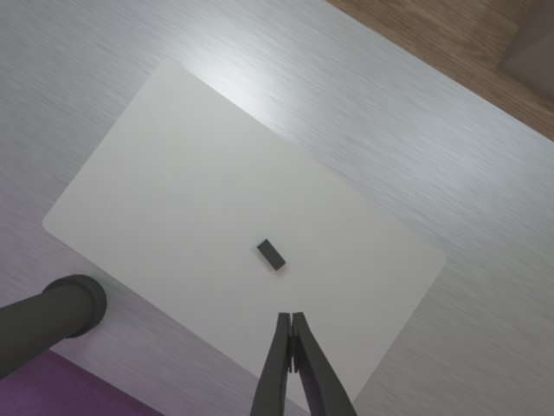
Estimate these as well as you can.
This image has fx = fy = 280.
[request] Which has more distance from the camera: the spot at pixel (141, 412) or the spot at pixel (193, 386)? Reply in plain English.
[reply] Seen from the camera, of the spot at pixel (193, 386) and the spot at pixel (141, 412) the further one is the spot at pixel (141, 412).
[request] Which one is farther, camera-wise: the spot at pixel (472, 74) or the block at pixel (271, 254)? Reply in plain English.
[reply] Given the spot at pixel (472, 74) and the block at pixel (271, 254), the farther one from the lens is the spot at pixel (472, 74).
[request] closest to cam between the spot at pixel (482, 94) and the spot at pixel (251, 181)? Reply in plain English.
[reply] Looking at the spot at pixel (482, 94) and the spot at pixel (251, 181), the camera sits closer to the spot at pixel (251, 181).
